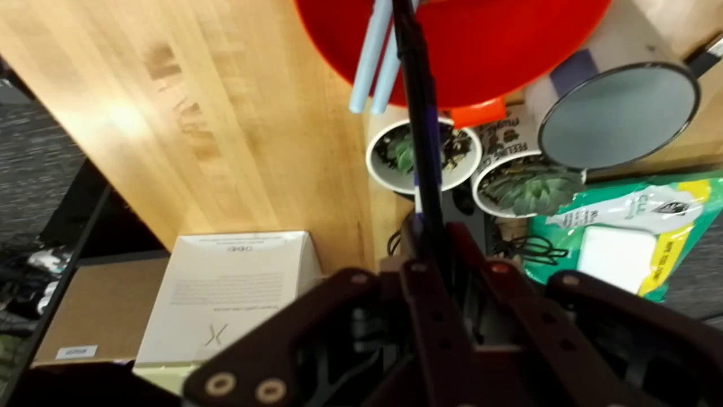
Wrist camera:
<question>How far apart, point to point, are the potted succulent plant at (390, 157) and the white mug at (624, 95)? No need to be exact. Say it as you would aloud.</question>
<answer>Sixteen centimetres</answer>
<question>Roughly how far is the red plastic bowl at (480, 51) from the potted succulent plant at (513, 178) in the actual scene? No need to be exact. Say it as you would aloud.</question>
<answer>Eleven centimetres</answer>
